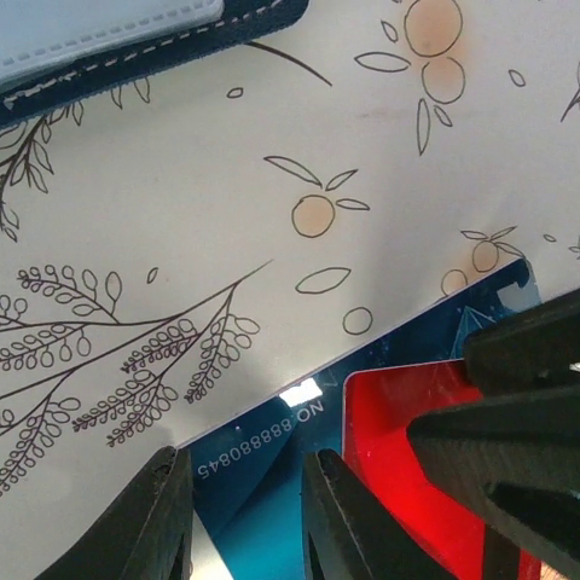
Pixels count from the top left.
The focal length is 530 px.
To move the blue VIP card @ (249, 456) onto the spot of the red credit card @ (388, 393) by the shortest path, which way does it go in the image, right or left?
Right

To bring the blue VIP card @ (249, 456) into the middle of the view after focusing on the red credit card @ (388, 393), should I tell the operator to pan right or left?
Left

